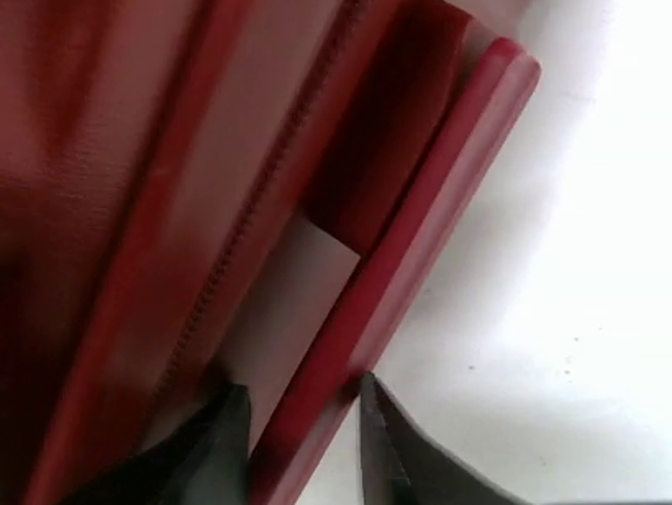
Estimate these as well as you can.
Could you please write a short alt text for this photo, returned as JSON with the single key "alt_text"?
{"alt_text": "Blurry close-up of a dark gripper at a long red edge beside a stitched red item, with a pale surface to the right."}
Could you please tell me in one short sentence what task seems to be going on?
The gripper seems to be grasping, or about to grasp, the long edge of a red item.
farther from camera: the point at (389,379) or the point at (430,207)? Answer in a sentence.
The point at (389,379), it's more distant.
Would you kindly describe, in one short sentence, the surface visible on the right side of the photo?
It is a pale, whitish surface with a few small dark specks and some soft shadows.
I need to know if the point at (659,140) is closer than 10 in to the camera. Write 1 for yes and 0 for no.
1
